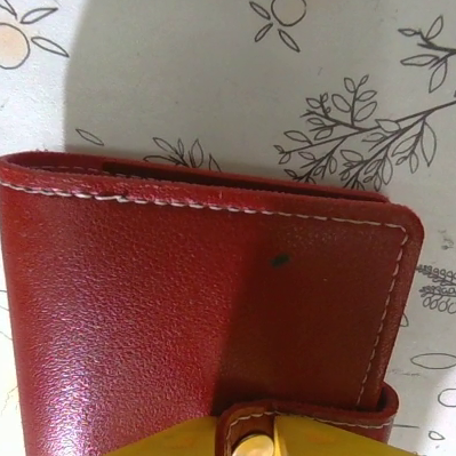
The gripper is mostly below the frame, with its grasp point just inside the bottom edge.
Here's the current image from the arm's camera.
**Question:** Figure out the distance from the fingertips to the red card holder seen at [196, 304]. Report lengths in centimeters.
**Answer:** approx. 3.4 cm

